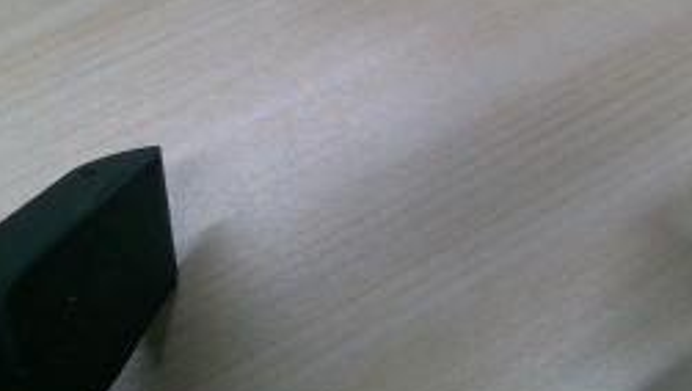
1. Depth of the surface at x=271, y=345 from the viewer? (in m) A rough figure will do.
0.11 metres
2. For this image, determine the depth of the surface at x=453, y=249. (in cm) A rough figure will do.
12 centimetres
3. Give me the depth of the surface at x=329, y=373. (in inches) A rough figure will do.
4 inches
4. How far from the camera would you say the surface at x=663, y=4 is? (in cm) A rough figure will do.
14 centimetres
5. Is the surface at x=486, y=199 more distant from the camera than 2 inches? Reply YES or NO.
YES
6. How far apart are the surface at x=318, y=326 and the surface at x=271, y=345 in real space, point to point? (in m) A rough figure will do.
0.01 metres
